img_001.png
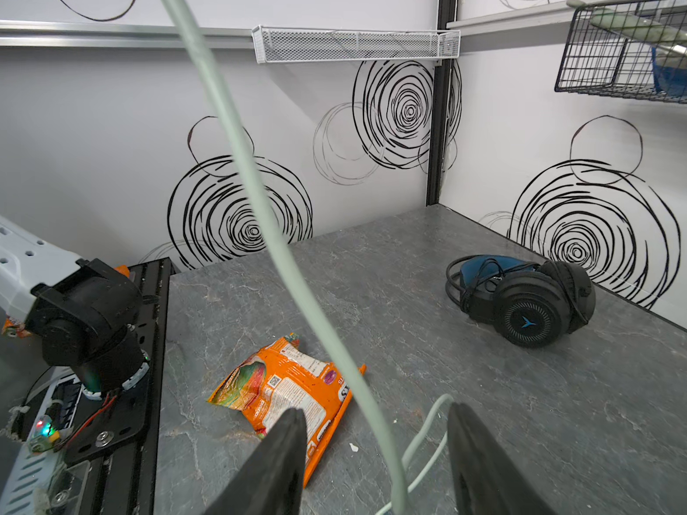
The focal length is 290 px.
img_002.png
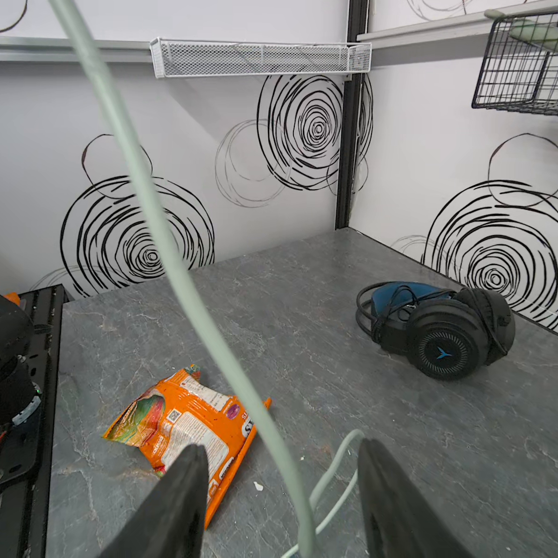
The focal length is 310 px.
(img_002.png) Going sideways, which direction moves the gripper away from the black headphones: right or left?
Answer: left
